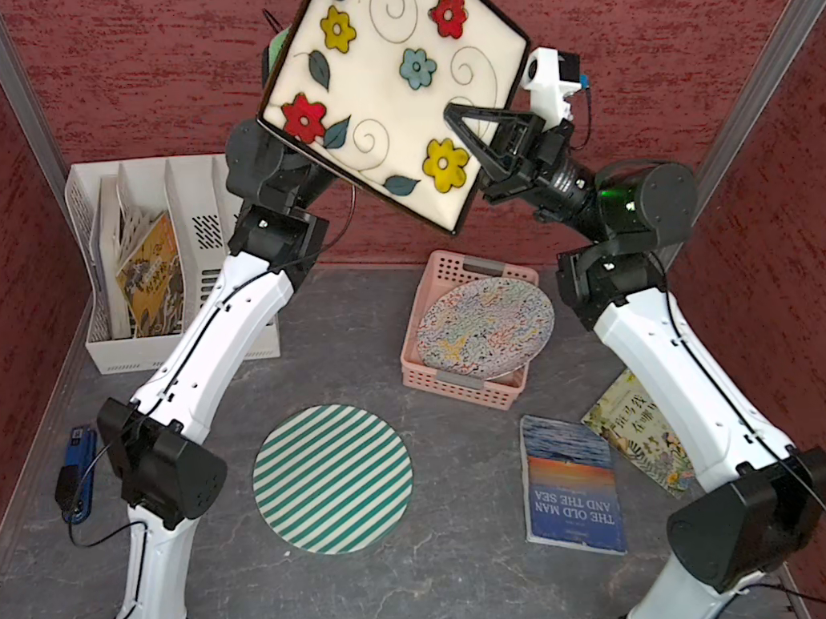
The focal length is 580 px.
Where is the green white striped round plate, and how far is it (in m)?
(330, 480), 0.923 m
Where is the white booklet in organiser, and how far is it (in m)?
(110, 231), 0.947 m
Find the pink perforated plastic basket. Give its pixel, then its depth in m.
(445, 271), 1.174 m
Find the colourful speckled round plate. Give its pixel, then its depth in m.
(480, 327), 1.074 m
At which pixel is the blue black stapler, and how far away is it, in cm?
(74, 492), 85.1 cm
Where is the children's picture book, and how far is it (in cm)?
(614, 417), 100.1 cm
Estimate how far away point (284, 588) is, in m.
0.830
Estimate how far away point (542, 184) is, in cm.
50.6
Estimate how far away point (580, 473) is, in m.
0.939
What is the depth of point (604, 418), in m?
0.999
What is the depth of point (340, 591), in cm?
82.9
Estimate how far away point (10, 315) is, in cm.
94.8
